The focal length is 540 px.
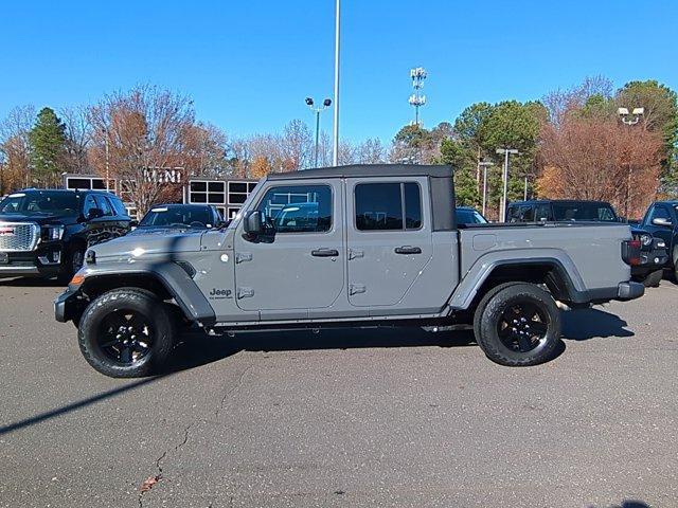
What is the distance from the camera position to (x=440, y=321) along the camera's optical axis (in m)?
5.68

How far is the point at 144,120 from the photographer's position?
28.1 m

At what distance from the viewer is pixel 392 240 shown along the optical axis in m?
5.30

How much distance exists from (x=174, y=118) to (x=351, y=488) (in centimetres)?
2826

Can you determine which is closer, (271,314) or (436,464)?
(436,464)

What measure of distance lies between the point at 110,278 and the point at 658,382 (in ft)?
17.3

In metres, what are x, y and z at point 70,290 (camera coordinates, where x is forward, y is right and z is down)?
(5.25, -2.62, 0.36)

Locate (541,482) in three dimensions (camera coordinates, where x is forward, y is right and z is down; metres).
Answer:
(3.23, 1.22, 1.37)

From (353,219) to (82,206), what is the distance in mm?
8563

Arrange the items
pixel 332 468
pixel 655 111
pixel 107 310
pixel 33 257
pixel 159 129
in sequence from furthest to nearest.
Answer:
1. pixel 655 111
2. pixel 159 129
3. pixel 33 257
4. pixel 107 310
5. pixel 332 468

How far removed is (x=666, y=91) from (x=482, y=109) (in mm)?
15523

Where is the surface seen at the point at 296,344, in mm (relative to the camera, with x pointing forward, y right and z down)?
(6355, -507, 1071)

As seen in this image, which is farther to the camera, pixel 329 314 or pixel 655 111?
pixel 655 111

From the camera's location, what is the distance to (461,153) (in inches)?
1966

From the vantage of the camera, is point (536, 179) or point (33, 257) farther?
point (536, 179)

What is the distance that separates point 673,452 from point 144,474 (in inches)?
136

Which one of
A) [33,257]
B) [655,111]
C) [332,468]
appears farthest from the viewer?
[655,111]

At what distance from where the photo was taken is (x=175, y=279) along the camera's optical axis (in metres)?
5.08

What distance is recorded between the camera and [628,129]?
1235 inches

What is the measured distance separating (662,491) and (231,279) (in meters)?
3.74

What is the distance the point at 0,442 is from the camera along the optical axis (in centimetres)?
378

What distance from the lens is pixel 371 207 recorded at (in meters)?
5.36

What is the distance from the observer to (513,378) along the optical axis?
514 cm
